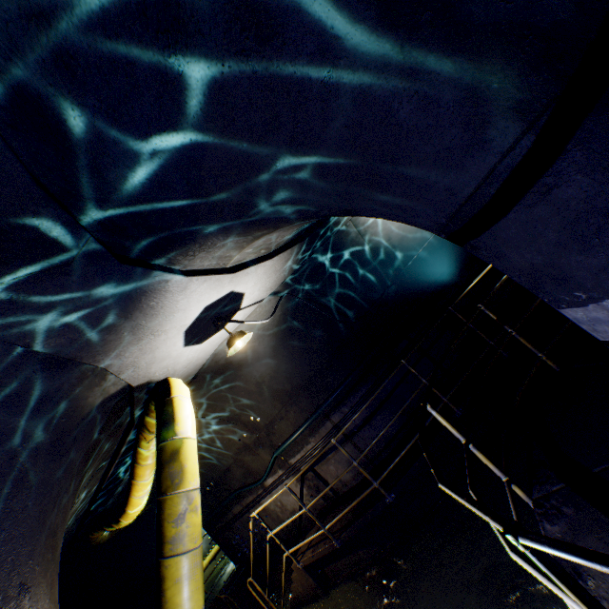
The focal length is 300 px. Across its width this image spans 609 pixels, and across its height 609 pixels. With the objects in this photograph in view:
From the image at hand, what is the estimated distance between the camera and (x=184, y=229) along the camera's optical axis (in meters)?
2.46

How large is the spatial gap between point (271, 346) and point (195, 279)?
3390 mm

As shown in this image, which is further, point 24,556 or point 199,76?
point 24,556

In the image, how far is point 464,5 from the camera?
46.4 inches

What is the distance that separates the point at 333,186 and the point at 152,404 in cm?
392

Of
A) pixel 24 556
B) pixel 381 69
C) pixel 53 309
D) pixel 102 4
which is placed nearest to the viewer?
pixel 102 4

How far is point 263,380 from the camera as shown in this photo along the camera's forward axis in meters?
6.62

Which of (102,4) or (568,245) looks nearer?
(102,4)

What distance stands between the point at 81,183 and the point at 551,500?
4213 mm

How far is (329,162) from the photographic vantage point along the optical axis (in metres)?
1.88

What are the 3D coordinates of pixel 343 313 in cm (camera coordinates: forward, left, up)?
(695, -90, -21)

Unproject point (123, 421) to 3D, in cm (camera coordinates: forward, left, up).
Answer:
(467, 278, -179)

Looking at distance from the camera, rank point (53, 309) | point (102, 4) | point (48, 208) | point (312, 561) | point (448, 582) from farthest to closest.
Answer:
point (312, 561) > point (448, 582) > point (53, 309) > point (48, 208) > point (102, 4)

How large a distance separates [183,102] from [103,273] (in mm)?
1324

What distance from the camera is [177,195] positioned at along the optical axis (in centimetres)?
205

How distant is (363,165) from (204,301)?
2531mm

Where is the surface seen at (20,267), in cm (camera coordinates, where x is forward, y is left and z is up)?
(169, 157, 20)

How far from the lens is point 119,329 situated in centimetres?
279

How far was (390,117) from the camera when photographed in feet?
5.10

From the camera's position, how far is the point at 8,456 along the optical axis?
2.42m

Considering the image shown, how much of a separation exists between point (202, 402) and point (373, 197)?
5.88 m

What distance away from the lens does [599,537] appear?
6.98 ft

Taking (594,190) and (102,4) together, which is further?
(594,190)
